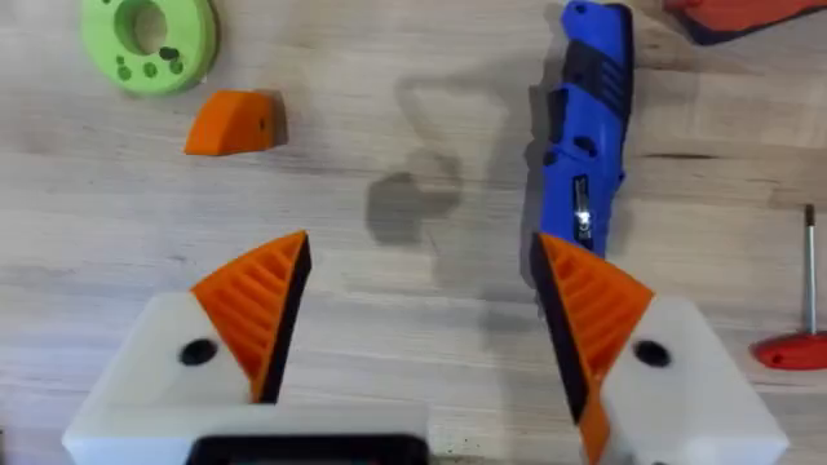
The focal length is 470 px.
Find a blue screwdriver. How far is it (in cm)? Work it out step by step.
Pixel: (593, 129)
Edge pixels: (550, 123), (626, 132)
Apparent size = √((626 − 550)² + (132 − 123)²) = 77 px
True size ≈ 4.8 cm
Depth = focal length × true size / apparent size = 470 × 4.8 / 77 = 29.3 cm
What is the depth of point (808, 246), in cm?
35.0
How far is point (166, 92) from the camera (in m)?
0.333
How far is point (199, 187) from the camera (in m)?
0.364
